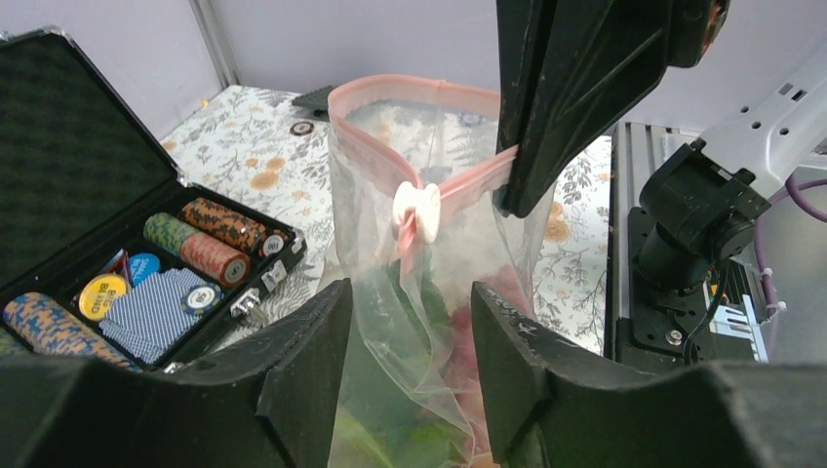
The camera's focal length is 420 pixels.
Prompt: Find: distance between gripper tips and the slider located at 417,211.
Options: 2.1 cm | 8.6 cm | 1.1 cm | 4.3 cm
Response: 4.3 cm

